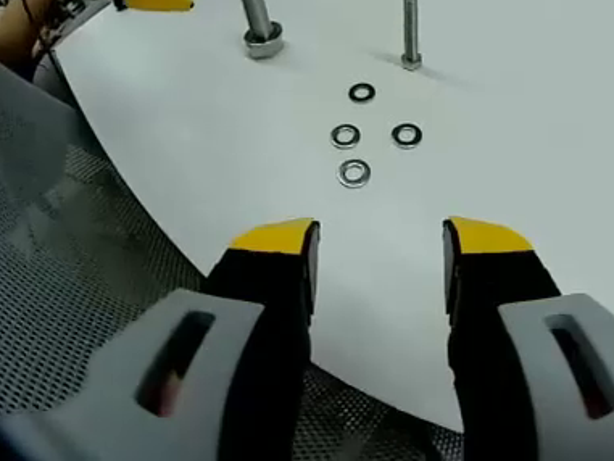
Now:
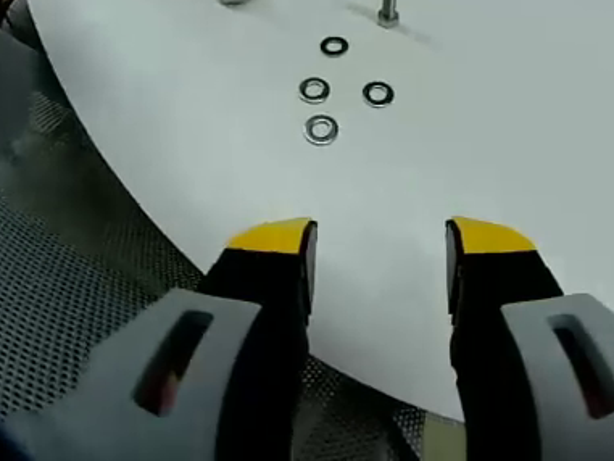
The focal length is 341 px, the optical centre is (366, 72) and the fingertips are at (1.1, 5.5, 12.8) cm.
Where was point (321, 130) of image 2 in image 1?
[354, 173]
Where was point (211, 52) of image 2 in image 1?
[243, 106]
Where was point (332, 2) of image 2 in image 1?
[357, 50]
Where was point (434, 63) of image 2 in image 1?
[459, 101]
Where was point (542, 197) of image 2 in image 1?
[571, 219]
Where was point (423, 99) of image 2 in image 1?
[451, 136]
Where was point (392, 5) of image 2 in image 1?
[414, 48]
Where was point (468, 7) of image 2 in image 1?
[488, 42]
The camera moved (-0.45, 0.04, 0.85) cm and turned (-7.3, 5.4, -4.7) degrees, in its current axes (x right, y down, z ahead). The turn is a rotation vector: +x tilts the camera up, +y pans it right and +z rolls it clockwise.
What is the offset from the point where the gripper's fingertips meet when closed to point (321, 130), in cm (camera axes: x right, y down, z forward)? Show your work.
In image 1: (354, 173)
Lens distortion: small
Without the rotation = (354, 173) rotated by (7.3, -5.4, 4.7) degrees = (316, 125)
Disparity in x = 316 - 321 = -5 px, too small to triangulate
Estimated depth ≈ 19.4 cm
Right of the camera = (x - centre x) * depth / focal length = (321 - 366) * 19.4 / 341 = -2.6 cm
Down from the camera = (y - centre y) * depth / focal length = (130 - 72) * 19.4 / 341 = 3.3 cm
Offset = (right, down, depth) - fingertips = (-2.6, 3.3, 19.4) - (1.1, 5.5, 12.8) = (-3.7, -2.2, 6.6) cm
Would the fingertips close on that exact spot? no
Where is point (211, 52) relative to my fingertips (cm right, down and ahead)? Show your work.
In image 1: (243, 106)
Lens distortion: small
Without the rotation = (243, 106) rotated by (7.3, -5.4, 4.7) degrees = (205, 51)
Disparity in x = 205 - 211 = -6 px, too small to triangulate
Estimated depth ≈ 23.3 cm
Right of the camera ≈ -11.4 cm
Down from the camera ≈ -1.5 cm
Offset = (right, down, depth) - fingertips = (-11.4, -1.5, 23.3) - (1.1, 5.5, 12.8) = (-12.5, -7.0, 10.5) cm
Would the fingertips close on that exact spot? no
